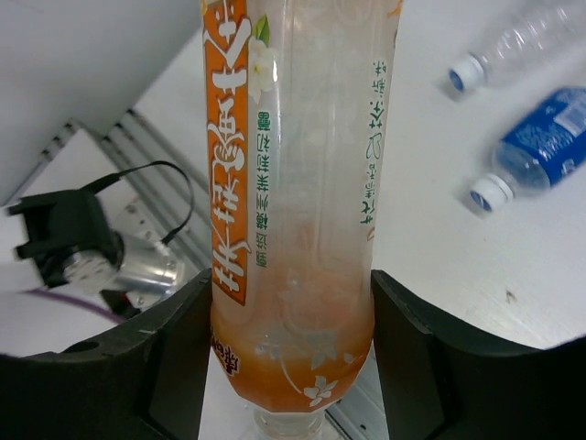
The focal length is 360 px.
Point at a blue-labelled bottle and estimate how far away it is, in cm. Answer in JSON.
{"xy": [542, 150], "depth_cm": 29.1}
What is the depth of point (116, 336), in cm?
8.2
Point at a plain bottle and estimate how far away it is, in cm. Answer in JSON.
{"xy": [540, 27], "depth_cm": 37.7}
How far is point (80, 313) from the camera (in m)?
0.480
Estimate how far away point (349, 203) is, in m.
0.106
